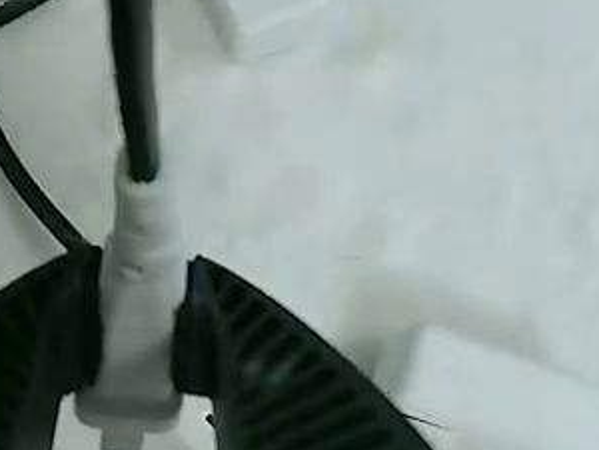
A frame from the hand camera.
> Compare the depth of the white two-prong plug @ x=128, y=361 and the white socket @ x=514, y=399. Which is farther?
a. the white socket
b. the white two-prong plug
a.
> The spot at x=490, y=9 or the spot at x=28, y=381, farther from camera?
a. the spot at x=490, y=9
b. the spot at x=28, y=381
a.
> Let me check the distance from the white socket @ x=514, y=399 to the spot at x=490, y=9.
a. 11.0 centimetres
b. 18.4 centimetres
a.
